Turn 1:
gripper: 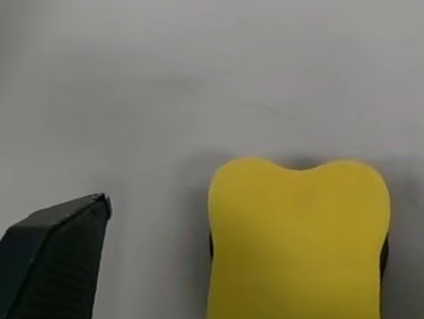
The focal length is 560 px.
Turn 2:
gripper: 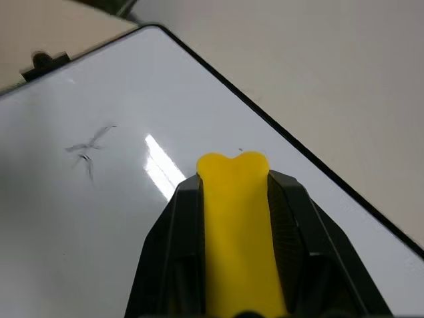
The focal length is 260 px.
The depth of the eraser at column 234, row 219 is 9 cm.
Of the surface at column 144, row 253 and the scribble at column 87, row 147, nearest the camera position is the surface at column 144, row 253.
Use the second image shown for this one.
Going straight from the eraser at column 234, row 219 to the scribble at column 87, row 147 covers 10 cm.
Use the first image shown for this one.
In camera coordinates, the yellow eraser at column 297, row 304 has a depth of 10 cm.
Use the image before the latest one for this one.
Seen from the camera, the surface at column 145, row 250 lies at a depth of 13 cm.
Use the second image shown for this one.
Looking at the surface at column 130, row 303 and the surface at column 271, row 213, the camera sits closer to the surface at column 130, row 303.
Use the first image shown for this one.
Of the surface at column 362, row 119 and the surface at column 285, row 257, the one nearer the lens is the surface at column 285, row 257.
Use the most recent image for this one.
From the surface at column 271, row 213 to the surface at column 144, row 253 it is 4 cm.
